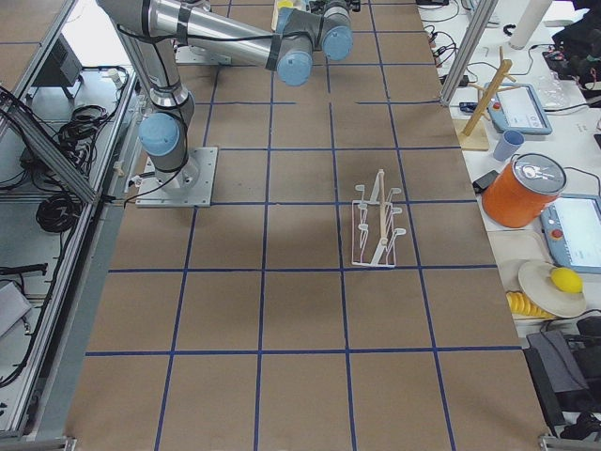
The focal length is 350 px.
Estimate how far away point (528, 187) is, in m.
1.055
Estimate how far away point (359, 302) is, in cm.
100.9
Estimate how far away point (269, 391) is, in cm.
89.7
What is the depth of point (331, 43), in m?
0.846
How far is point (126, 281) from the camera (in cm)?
104.4
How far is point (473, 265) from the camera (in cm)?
106.1
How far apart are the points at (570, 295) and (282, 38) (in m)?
1.108
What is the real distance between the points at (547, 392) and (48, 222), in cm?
228.4
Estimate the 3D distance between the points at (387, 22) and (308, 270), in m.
1.349
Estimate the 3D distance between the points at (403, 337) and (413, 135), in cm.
75.9
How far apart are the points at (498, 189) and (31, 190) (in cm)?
235.1
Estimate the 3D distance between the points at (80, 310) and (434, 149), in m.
1.887
